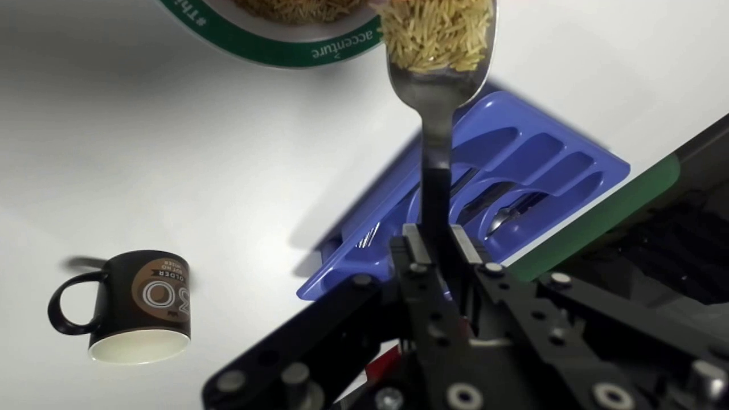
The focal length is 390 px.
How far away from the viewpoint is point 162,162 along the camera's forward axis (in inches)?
12.76

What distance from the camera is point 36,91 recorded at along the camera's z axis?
25.3 cm

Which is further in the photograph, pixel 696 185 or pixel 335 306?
pixel 696 185

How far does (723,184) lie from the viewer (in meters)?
1.50

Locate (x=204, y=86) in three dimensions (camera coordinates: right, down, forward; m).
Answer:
(-0.111, -0.085, 0.281)

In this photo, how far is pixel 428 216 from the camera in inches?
6.36

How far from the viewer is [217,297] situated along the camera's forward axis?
20.76 inches

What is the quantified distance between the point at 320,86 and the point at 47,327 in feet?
1.50

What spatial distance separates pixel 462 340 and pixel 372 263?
0.39m

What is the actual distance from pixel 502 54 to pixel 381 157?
0.14m

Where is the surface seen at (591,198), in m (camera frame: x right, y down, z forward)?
(0.288, -0.007, 0.483)

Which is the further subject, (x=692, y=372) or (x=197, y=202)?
(x=197, y=202)

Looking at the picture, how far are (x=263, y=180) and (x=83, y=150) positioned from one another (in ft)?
0.47

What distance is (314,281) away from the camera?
1.527ft

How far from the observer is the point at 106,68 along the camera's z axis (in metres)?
0.25

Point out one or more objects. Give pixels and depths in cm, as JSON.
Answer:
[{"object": "spoon", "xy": [438, 120], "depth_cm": 15.7}, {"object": "bowl", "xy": [273, 52], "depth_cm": 22.1}]

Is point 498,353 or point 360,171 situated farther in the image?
point 360,171

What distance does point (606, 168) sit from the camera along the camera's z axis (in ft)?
1.44
